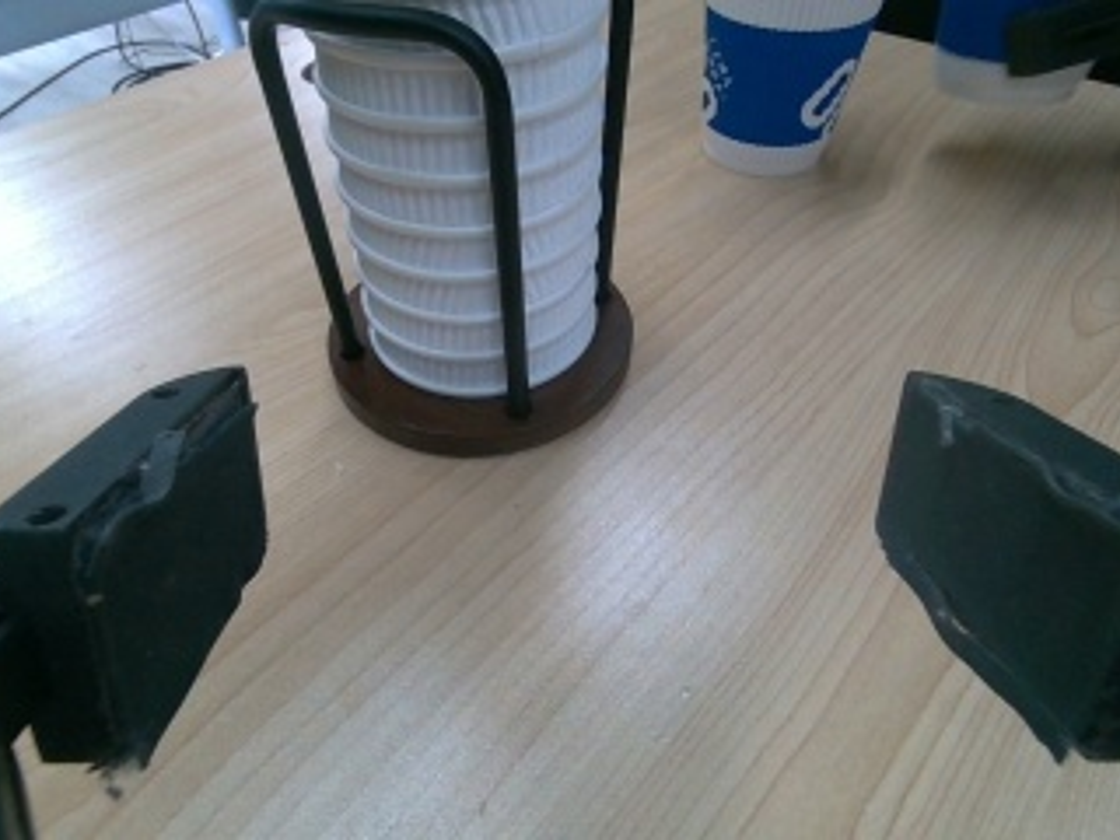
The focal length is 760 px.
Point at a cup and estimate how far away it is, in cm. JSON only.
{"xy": [785, 43], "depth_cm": 30.9}
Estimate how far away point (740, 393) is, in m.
0.258
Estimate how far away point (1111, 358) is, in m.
0.265
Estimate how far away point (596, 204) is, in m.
0.230
